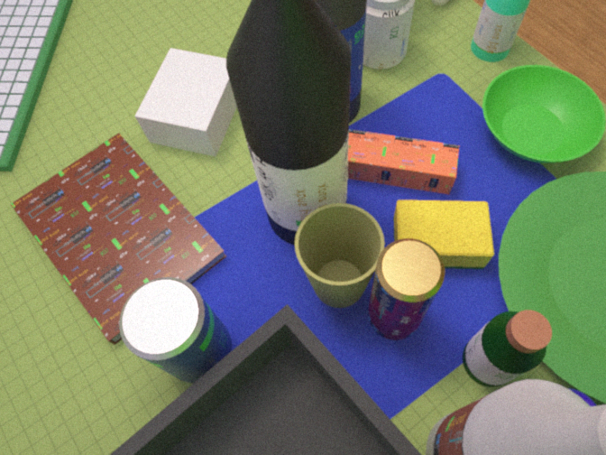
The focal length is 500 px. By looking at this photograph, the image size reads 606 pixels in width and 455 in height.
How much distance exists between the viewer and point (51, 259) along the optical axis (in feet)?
1.769

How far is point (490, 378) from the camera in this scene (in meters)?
0.440

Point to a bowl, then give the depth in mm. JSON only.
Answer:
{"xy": [543, 114], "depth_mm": 595}

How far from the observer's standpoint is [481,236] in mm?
495

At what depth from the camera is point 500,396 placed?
0.944ft

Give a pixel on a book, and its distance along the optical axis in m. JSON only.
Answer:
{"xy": [114, 230], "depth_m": 0.549}

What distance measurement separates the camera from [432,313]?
0.504 m

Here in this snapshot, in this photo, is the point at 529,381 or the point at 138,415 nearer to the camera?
the point at 529,381

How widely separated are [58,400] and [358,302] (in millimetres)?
304

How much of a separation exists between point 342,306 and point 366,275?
0.323 ft

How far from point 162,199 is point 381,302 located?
0.280 meters

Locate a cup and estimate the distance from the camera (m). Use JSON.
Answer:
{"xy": [339, 252], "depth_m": 0.517}

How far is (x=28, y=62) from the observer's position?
2.173 feet

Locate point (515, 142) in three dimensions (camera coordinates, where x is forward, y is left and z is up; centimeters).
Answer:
(58.1, -25.0, 10.0)

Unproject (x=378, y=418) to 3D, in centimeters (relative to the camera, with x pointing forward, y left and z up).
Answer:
(39.5, -6.0, -15.1)

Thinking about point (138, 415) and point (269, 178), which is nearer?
point (269, 178)

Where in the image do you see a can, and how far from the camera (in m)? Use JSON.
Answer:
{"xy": [404, 287], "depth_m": 0.379}

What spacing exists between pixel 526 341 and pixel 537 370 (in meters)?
0.132

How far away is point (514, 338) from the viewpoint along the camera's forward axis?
0.370 m

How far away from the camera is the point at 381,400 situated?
1.548ft
